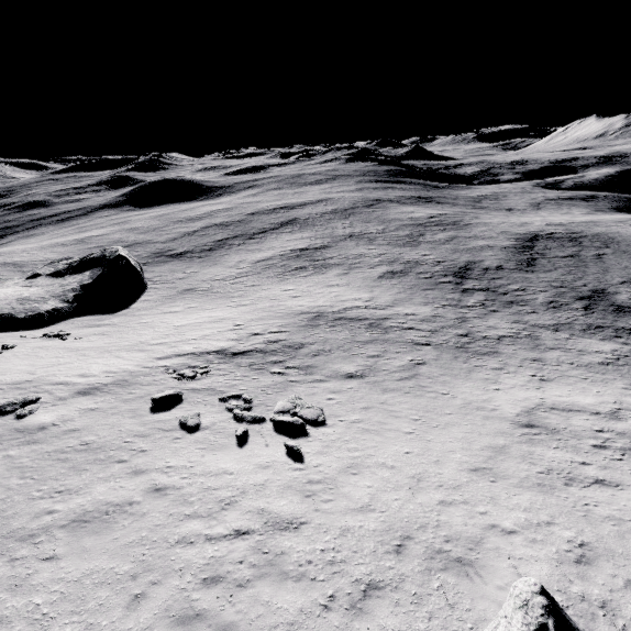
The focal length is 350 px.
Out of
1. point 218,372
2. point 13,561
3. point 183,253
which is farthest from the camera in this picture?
point 183,253

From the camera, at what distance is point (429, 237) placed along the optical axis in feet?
171

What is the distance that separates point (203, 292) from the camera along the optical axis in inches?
1583

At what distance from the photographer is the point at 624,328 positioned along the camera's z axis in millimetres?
27760

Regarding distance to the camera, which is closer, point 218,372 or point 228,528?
point 228,528

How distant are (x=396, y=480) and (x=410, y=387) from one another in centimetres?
728

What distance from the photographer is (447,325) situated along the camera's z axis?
26582mm

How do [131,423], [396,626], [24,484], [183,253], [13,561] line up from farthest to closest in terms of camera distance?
[183,253]
[131,423]
[24,484]
[13,561]
[396,626]

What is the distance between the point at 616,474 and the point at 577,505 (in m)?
3.04

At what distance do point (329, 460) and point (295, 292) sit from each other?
80.1ft

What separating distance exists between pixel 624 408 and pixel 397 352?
36.2ft

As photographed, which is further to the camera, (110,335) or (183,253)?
(183,253)

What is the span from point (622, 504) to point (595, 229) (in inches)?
2106

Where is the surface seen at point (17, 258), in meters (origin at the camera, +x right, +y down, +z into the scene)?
(-54.40, -10.33, 62.23)

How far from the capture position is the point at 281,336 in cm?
2393

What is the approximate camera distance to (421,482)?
11272 millimetres

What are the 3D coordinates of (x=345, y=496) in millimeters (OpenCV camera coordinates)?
(862, 5231, 10380)

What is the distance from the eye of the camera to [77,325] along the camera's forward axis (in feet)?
96.9

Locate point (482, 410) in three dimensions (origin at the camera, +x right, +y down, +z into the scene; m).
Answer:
(7.50, 4.28, 16.24)

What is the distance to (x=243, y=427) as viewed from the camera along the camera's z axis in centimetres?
1380

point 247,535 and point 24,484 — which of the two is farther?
point 24,484

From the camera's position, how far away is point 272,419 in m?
14.0

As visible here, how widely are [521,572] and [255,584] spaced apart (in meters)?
6.10
